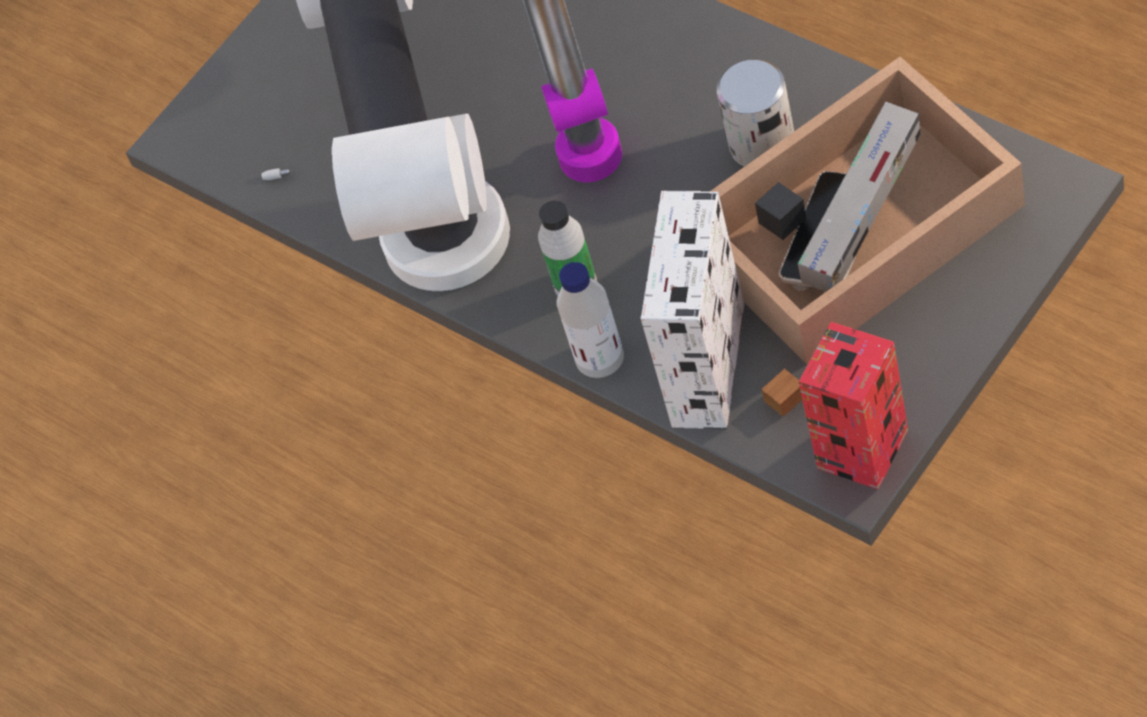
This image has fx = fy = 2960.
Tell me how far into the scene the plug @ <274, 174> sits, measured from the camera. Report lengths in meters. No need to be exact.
3.4m

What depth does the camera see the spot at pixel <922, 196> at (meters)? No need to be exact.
3.2m

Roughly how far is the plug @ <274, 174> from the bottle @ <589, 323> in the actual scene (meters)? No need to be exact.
0.5m

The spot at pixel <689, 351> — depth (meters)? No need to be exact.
3.0m

